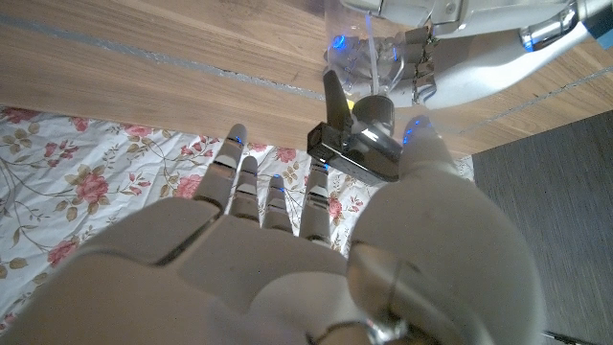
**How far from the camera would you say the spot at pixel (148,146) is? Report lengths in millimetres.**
Approx. 515 millimetres.

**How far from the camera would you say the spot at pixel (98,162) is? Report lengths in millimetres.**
Approx. 473 millimetres.

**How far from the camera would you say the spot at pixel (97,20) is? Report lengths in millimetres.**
Approx. 262 millimetres.

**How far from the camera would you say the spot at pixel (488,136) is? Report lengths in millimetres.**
Approx. 603 millimetres.

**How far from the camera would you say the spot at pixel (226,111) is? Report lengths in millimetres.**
Approx. 456 millimetres.

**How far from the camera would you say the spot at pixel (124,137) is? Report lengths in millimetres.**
Approx. 499 millimetres.

